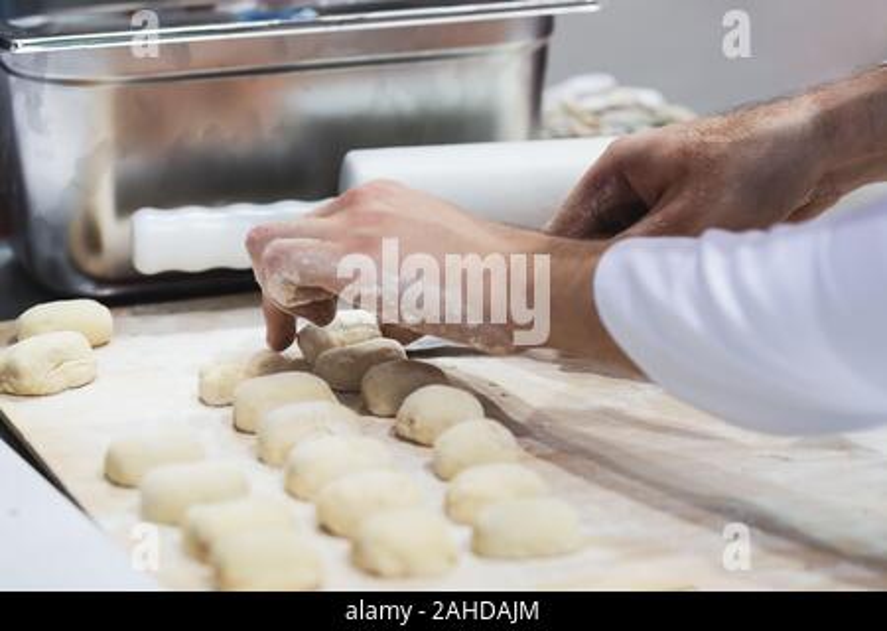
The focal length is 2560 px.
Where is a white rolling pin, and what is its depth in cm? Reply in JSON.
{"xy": [420, 166], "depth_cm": 150.1}
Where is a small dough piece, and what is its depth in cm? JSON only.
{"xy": [527, 529], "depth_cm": 114.6}
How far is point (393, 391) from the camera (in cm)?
132.1
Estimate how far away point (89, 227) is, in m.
1.505
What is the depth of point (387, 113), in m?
1.573
